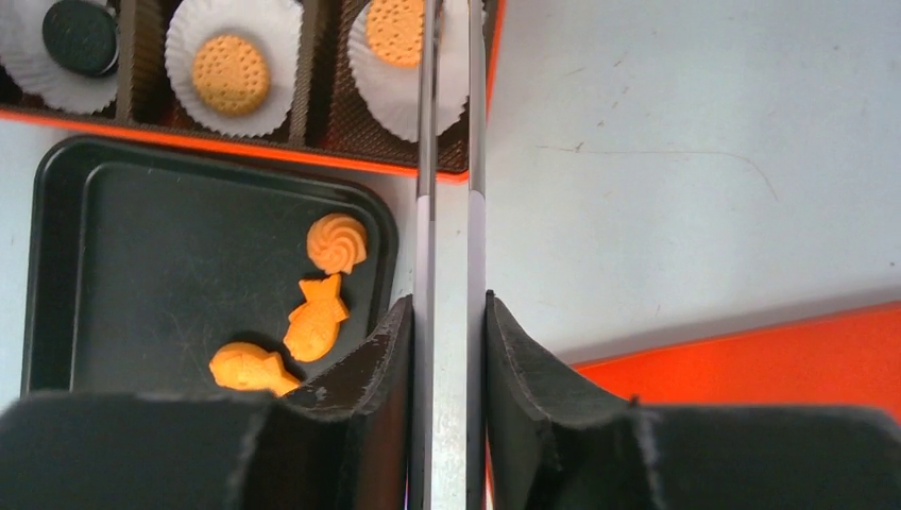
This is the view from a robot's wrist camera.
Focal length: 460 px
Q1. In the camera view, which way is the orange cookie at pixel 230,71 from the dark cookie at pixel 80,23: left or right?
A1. right

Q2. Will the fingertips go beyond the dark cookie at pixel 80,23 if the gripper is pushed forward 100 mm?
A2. no

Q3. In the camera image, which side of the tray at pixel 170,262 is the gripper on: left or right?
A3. right

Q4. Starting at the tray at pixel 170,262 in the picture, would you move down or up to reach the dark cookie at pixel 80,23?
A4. up

